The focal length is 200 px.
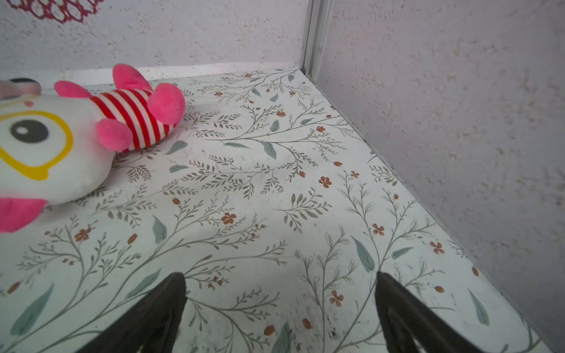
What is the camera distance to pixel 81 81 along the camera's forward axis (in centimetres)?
37.5

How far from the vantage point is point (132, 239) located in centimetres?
19.3

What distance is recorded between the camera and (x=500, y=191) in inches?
8.71

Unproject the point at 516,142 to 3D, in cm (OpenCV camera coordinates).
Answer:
(24.3, -2.8, 20.4)

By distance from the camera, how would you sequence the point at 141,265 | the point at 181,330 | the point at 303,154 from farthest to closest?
the point at 303,154
the point at 141,265
the point at 181,330

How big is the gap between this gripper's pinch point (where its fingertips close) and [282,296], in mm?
94

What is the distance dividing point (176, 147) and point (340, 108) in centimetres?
34.7

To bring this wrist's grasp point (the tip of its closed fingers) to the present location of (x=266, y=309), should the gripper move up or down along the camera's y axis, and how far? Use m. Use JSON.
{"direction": "down", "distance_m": 0.058}

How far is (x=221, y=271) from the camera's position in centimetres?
18.2

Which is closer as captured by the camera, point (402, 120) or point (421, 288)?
point (421, 288)

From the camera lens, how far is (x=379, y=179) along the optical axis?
26.8cm

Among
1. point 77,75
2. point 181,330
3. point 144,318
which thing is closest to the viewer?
point 144,318

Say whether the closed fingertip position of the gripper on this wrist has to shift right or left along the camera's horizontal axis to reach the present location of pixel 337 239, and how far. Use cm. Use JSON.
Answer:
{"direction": "right", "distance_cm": 6.1}

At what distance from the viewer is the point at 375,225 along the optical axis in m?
0.22

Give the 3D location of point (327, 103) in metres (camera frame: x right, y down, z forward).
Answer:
(0.088, -0.121, 0.377)

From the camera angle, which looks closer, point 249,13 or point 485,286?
point 485,286

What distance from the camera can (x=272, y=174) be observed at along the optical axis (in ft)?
0.85

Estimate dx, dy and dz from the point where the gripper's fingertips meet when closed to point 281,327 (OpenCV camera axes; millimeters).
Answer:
(1, 68, 65)

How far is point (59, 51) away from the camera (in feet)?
1.15

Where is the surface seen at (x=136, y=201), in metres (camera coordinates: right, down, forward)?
(-0.159, 0.032, 0.218)

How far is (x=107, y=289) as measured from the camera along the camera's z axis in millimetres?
166

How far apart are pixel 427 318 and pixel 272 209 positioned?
17.2 cm

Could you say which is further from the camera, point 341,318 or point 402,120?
point 402,120

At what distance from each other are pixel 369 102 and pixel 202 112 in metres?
0.30

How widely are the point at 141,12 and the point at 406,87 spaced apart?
46.4cm

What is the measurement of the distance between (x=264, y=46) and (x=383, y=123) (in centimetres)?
31.2

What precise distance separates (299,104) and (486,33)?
0.24m
